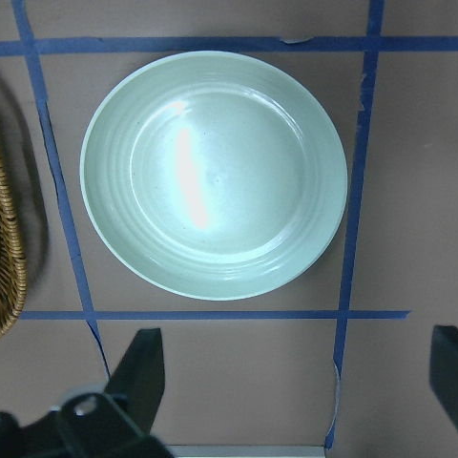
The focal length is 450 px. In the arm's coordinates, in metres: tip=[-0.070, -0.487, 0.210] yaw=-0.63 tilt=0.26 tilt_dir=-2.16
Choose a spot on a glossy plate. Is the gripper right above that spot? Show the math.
Glossy plate: at (215, 172)
Where the gripper would land: (281, 160)
Offset right in the image ≈ -0.051 m
Offset up in the image ≈ -0.008 m
Image right, in the arm's axes = (cos(yaw), sin(yaw)) = (cos(-0.63), sin(-0.63)) = (0.808, -0.589)
Image up, in the arm's axes = (-sin(yaw), cos(yaw)) = (0.589, 0.808)
Move = offset right × image right + offset up × image up = -0.051 × (0.808, -0.589) + (-0.008) × (0.589, 0.808) = (-0.046, 0.024) m
Target = tip + move = (-0.070, -0.487) + (-0.046, 0.024) = (-0.116, -0.463) m
Length of the move = √((-0.046)² + 0.024²) = 0.052 m
Lined up (within 0.02 m)? 0.052 ≥ 0.02, so no
